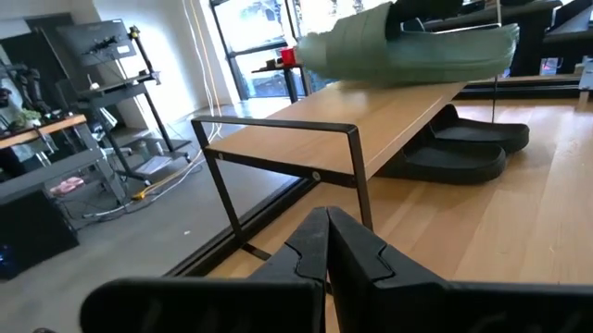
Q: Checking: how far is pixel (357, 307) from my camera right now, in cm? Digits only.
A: 6.8
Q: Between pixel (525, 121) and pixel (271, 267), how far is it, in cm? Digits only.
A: 64.1
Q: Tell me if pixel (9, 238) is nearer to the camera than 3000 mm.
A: Yes.
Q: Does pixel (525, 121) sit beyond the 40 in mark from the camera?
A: No.
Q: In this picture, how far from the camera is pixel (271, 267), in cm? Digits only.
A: 6.2
